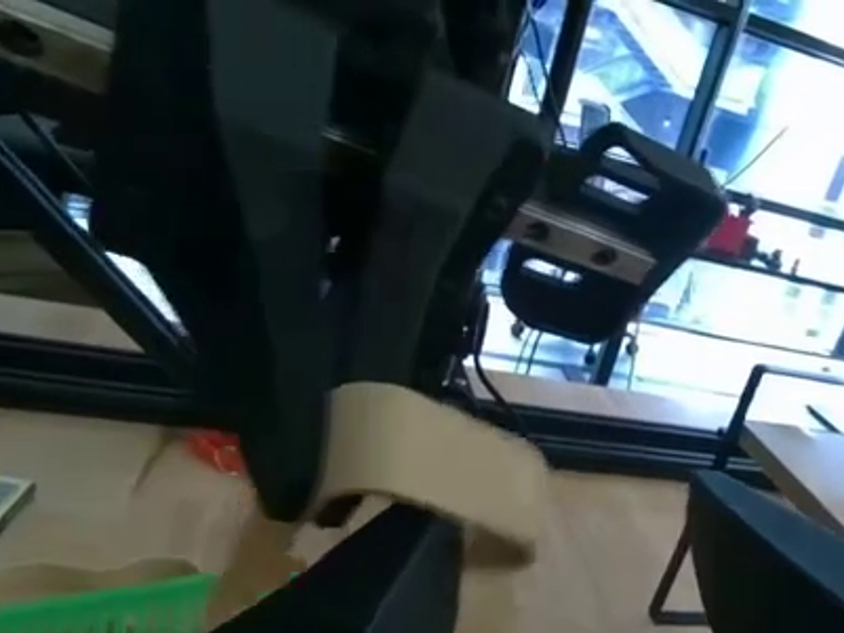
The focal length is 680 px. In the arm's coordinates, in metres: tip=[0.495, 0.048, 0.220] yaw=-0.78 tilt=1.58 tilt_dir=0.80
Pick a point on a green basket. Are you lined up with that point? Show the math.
Green basket: pixel (133, 613)
Where the gripper would land if it went straight down: below the picture
Gap right in the picture ≈ -0.139 m
Gap up in the picture ≈ 0.132 m
Picture right, in the arm's axes = (cos(yaw), sin(yaw)) = (cos(-0.78), sin(-0.78)) = (0.711, -0.703)
Picture up, in the arm's axes = (-sin(yaw), cos(yaw)) = (0.703, 0.711)
Move = gap right × picture right + gap up × picture up = -0.139 × (0.711, -0.703) + 0.132 × (0.703, 0.711) = (-0.006, 0.192) m
New position = tip + move = (0.495, 0.048) + (-0.006, 0.192) = (0.489, 0.240) m
Length of the move = √((-0.006)² + 0.192²) = 0.192 m
Lined up (within 0.02 m)? 0.192 ≥ 0.02, so no
